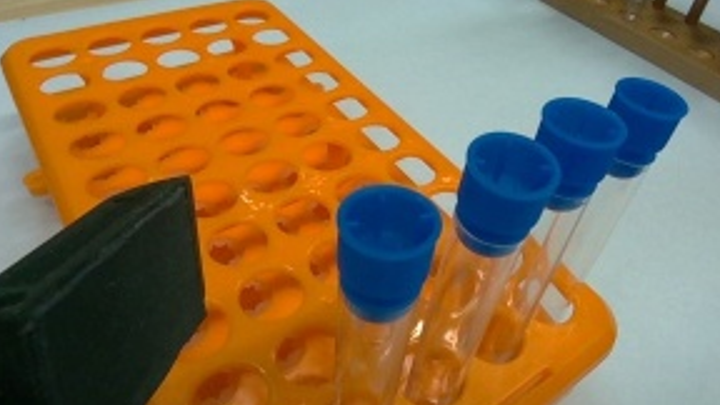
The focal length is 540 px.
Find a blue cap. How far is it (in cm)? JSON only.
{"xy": [386, 216], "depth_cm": 8.8}
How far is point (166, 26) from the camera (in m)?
0.258
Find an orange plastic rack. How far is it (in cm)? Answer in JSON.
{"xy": [198, 93], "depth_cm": 22.5}
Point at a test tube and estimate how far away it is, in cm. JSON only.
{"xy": [508, 183], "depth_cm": 9.7}
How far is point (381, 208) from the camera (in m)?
0.088
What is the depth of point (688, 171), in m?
0.300
